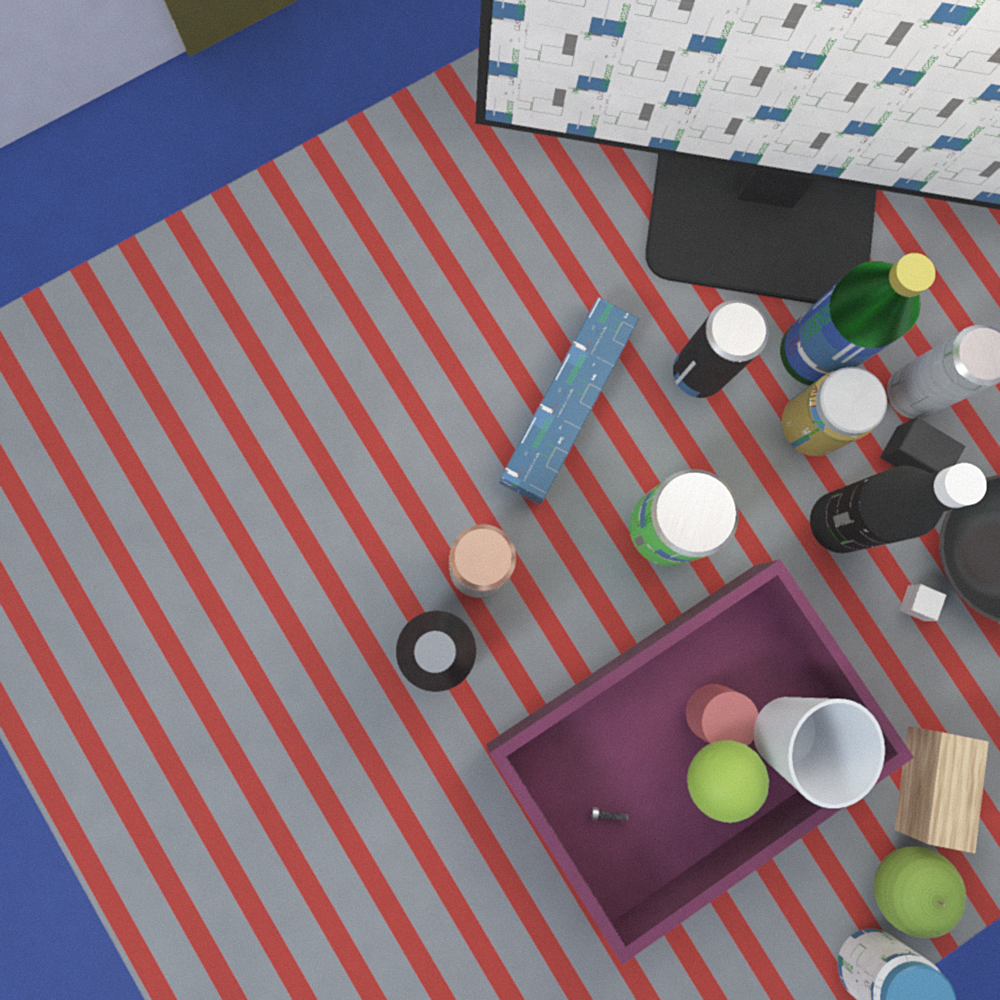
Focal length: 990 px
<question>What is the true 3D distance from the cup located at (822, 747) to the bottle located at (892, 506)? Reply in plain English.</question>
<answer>The cup located at (822, 747) and the bottle located at (892, 506) are 22cm apart.</answer>
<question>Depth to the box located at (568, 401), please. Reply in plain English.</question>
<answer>Along the camera's viewing axis, the box located at (568, 401) is 91cm out.</answer>
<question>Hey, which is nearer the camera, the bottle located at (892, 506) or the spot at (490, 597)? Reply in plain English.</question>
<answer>In this photo, of the bottle located at (892, 506) and the spot at (490, 597), the one closer to the camera is the bottle located at (892, 506).</answer>
